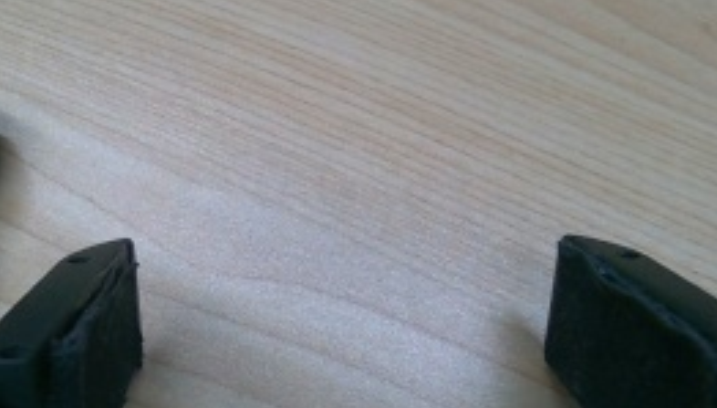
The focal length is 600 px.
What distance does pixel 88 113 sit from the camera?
0.128 m

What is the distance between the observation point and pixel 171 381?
0.099 m

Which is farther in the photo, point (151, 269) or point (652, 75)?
point (652, 75)

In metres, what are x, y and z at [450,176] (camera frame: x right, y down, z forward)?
(0.019, -0.006, 0.130)

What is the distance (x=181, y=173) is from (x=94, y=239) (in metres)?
0.023

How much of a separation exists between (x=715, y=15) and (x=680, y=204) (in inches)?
2.55

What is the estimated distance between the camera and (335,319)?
11.0cm

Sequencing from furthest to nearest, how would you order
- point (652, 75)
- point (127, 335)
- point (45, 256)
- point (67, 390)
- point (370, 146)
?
point (652, 75)
point (370, 146)
point (45, 256)
point (127, 335)
point (67, 390)

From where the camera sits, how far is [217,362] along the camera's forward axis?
0.336ft

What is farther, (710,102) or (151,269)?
(710,102)

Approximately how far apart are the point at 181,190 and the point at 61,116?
35 millimetres

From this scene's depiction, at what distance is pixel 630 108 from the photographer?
0.146 m

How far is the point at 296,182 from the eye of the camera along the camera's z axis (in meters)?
0.125

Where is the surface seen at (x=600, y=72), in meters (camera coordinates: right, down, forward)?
(0.057, -0.031, 0.152)

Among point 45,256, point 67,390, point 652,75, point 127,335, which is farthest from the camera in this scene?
point 652,75

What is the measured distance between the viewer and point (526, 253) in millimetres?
122

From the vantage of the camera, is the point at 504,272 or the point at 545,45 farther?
the point at 545,45

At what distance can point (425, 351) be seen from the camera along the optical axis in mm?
108

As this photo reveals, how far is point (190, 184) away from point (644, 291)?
8.5 cm

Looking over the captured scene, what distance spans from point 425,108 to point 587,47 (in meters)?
0.047

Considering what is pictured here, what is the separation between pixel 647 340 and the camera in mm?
73

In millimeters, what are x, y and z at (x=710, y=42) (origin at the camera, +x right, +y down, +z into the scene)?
(87, -40, 161)
